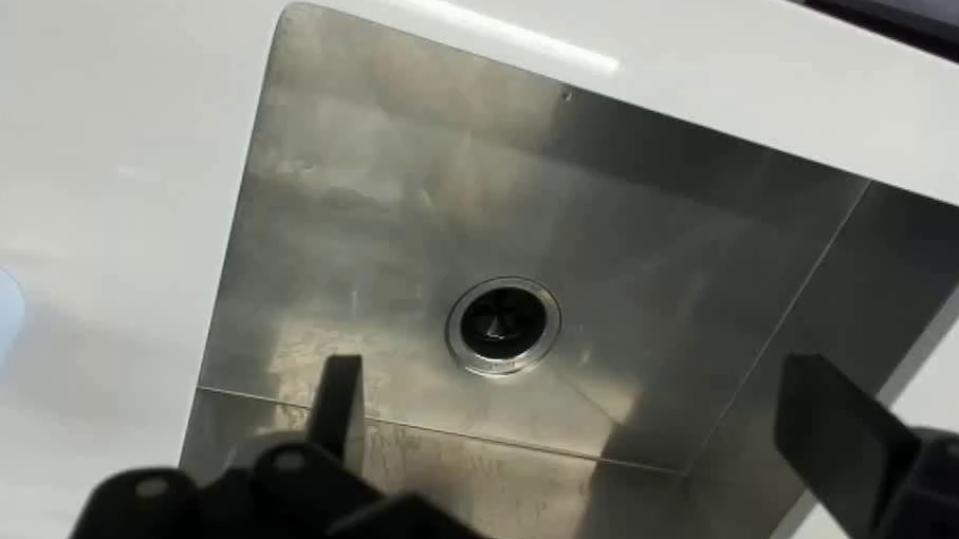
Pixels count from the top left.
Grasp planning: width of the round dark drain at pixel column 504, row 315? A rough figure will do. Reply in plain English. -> I'd put it at 11 cm.
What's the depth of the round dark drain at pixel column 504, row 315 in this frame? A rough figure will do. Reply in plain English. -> The camera is 78 cm from the round dark drain at pixel column 504, row 315.
